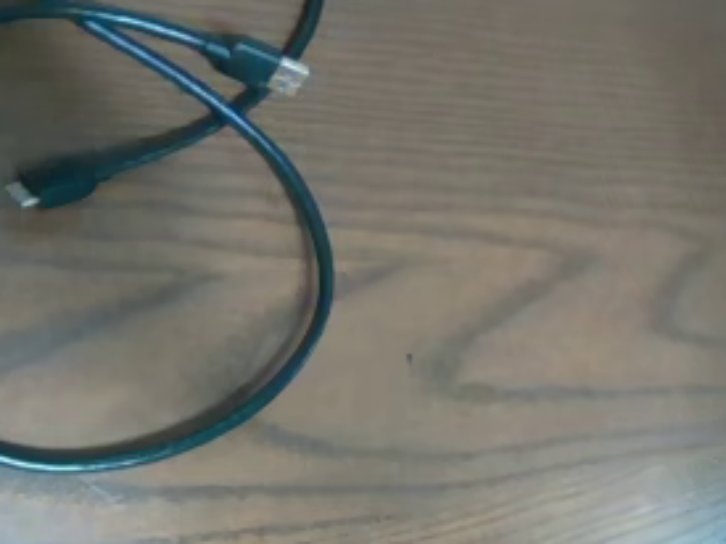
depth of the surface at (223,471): 28 cm.
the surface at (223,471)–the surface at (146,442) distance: 3 cm.
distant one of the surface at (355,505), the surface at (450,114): The surface at (450,114).
